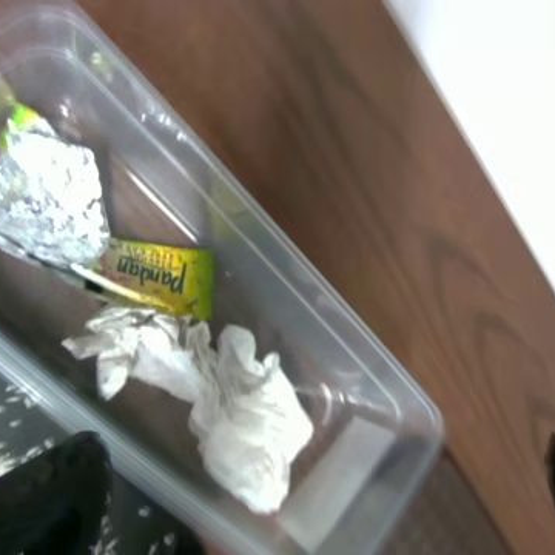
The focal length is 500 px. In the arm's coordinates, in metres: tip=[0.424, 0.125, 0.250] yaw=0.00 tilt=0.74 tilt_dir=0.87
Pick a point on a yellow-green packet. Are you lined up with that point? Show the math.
Yellow-green packet: at (165, 272)
Spot straight below the gripper: (124, 362)
Error right in the picture ≈ 0.021 m
Error up in the picture ≈ 0.054 m
Picture right, in the arm's axes = (cos(yaw), sin(yaw)) = (cos(0.00), sin(0.00)) = (1.000, 0.000)
Picture up, in the arm's axes = (-sin(yaw), cos(yaw)) = (0.000, 1.000)
Move = error right * picture right + error up * picture up = 0.021 * (1.000, 0.000) + 0.054 * (0.000, 1.000) = (0.021, 0.054) m
New position = tip + move = (0.424, 0.125) + (0.021, 0.054) = (0.445, 0.179) m
Distance to move = sqrt(0.021^2 + 0.054^2) = 0.058 m
Lined up (within 0.02 m)? 0.058 >= 0.02, so no
